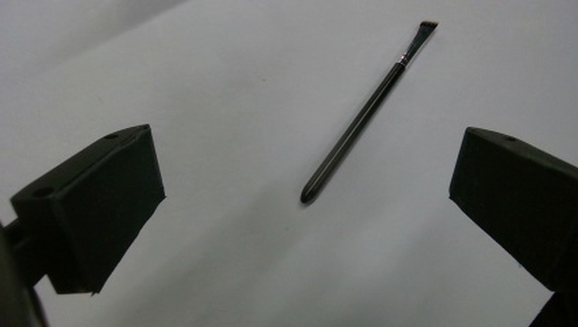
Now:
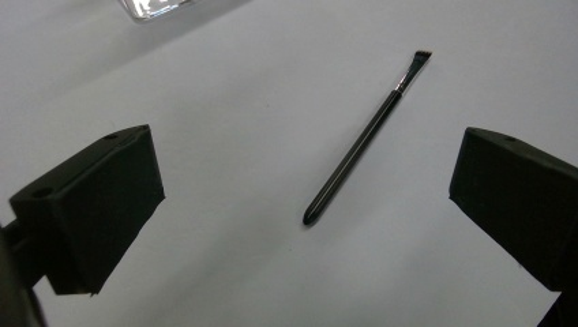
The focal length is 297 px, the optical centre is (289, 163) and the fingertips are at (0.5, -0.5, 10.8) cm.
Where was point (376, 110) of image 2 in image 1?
[378, 84]
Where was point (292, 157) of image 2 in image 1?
[289, 133]
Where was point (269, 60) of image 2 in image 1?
[266, 32]
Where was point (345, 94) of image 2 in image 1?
[345, 68]
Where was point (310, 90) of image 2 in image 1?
[308, 64]
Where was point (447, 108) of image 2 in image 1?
[453, 81]
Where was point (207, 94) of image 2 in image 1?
[201, 69]
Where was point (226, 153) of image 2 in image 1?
[221, 129]
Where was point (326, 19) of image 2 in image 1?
out of view
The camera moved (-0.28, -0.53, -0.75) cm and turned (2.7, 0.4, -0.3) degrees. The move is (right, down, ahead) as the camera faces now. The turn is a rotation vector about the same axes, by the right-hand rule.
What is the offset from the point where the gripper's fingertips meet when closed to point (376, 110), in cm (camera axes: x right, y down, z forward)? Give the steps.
Same point in image 1: (378, 84)
Lens distortion: small
Corrected for the turn = (378, 84) rotated by (-2.7, -0.4, 0.3) degrees = (375, 99)
Shift in y = 99 - 110 = -11 px
Pixels from centre = 99 - 163 = -64 px
Depth = (focal length * move down - pixels from centre * move ahead) / shift = (297 * (-0.53) - (-64) * (-0.75)) / (-11) = (-157.41 - 48) / (-11) = -205.41 / (-11) = 18.7 cm
Right of the camera = (x - centre x) * depth / focal length = (376 - 289) * 18.7 / 297 = 5.5 cm
Down from the camera = (y - centre y) * depth / focal length = (110 - 163) * 18.7 / 297 = -3.3 cm
Offset = (right, down, depth) - fingertips = (5.5, -3.3, 18.7) - (0.5, -0.5, 10.8) = (5.0, -2.8, 7.9) cm
Between the fingers? no
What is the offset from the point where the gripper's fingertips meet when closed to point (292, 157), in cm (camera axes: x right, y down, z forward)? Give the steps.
Same point in image 1: (289, 133)
Lens distortion: small
Corrected for the turn = (289, 133) rotated by (-2.7, -0.4, 0.3) degrees = (287, 147)
Shift in y = 147 - 157 = -10 px
Pixels from centre = 147 - 163 = -16 px
Depth = (focal length * move down - pixels from centre * move ahead) / shift = (297 * (-0.53) - (-16) * (-0.75)) / (-10) = (-157.41 - 12) / (-10) = -169.41 / (-10) = 16.9 cm
Right of the camera = (x - centre x) * depth / focal length = (292 - 289) * 16.9 / 297 = 0.2 cm
Down from the camera = (y - centre y) * depth / focal length = (157 - 163) * 16.9 / 297 = -0.3 cm
Offset = (right, down, depth) - fingertips = (0.2, -0.3, 16.9) - (0.5, -0.5, 10.8) = (-0.3, 0.2, 6.1) cm
Between the fingers? no
